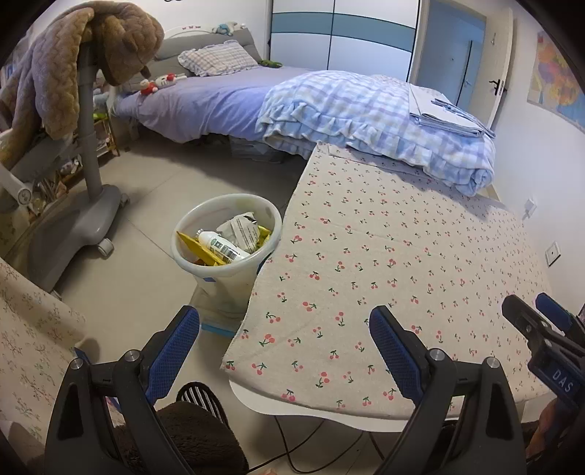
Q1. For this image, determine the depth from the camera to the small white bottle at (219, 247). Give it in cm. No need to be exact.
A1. 32

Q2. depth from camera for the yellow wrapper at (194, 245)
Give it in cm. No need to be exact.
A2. 34

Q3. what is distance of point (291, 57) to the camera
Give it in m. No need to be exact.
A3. 1.95

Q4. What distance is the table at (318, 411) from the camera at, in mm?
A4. 183

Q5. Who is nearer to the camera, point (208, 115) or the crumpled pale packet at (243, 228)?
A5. crumpled pale packet at (243, 228)

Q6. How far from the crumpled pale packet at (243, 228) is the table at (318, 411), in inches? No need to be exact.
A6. 12

